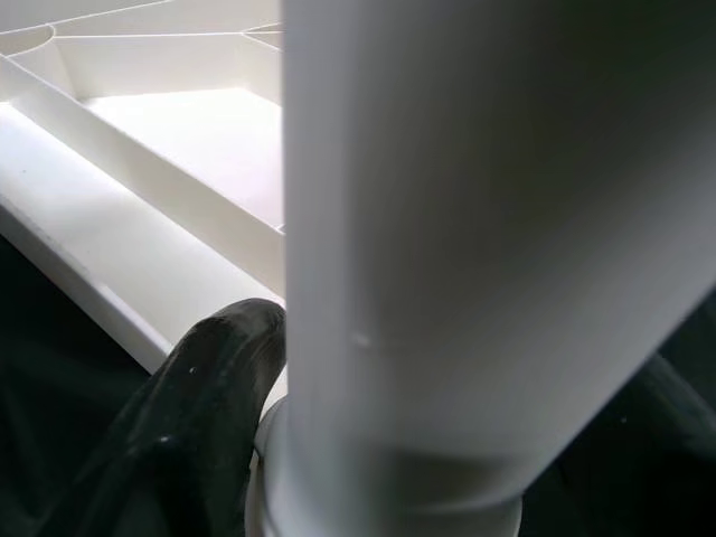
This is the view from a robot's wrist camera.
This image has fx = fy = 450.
Estimate the extra distance from the camera to pixel (121, 255) compared with pixel (495, 188).
131 millimetres
Estimate the extra distance from the camera to pixel (241, 462) compared with pixel (486, 65).
25 millimetres
Where along the depth axis is pixel (632, 297), counting from the camera?
53 millimetres
How far away does pixel (204, 253) sit from the point where this was shot?
180 millimetres
Pixel (632, 297) to pixel (204, 253), how far?
157 millimetres
Find the distance between pixel (212, 364) and pixel (486, 65).
51 millimetres
